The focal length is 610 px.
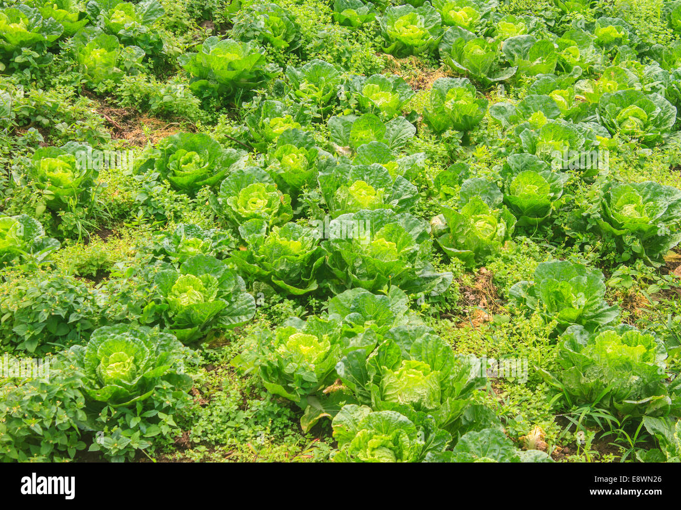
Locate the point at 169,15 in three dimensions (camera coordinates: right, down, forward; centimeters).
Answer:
(-182, -254, 651)

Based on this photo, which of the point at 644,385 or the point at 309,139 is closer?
the point at 644,385

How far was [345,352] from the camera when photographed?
3.58 metres

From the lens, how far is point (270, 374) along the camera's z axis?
356cm

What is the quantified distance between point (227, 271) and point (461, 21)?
4487 mm

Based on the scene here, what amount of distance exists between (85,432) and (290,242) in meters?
1.68

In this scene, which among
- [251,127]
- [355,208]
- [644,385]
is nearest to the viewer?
[644,385]

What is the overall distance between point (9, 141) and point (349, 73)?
3.10 meters

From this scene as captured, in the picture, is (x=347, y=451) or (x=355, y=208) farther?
(x=355, y=208)

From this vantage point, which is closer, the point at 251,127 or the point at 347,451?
the point at 347,451

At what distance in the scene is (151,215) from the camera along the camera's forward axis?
15.4ft

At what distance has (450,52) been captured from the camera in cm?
670

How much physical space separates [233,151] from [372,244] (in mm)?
1639

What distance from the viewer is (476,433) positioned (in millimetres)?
3138

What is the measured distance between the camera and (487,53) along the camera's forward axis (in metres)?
6.34

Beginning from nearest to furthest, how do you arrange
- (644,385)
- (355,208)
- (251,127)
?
(644,385) → (355,208) → (251,127)

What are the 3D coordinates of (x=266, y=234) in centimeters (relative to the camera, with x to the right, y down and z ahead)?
(-55, -15, 453)

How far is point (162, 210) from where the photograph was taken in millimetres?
4658

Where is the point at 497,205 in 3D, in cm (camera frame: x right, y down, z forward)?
(125, -39, 490)

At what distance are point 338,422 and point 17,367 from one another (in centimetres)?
179

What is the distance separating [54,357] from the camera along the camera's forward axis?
3391 mm

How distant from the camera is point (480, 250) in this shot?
4628 millimetres
